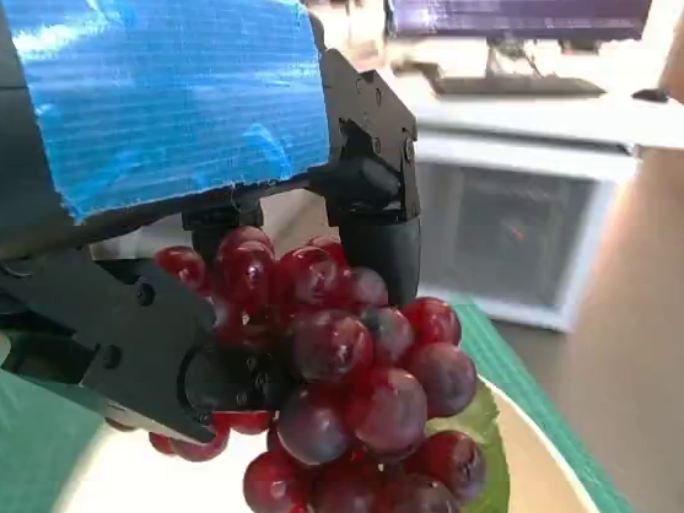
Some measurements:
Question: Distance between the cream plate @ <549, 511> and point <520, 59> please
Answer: 47.2 inches

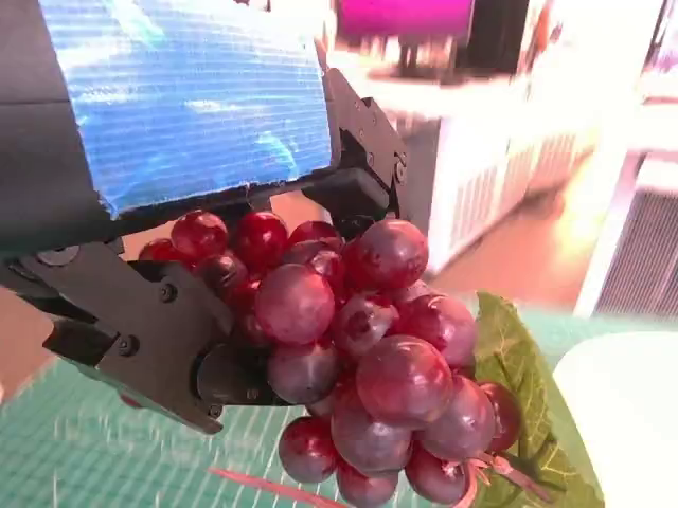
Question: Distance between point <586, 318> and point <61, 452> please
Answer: 15.1 inches

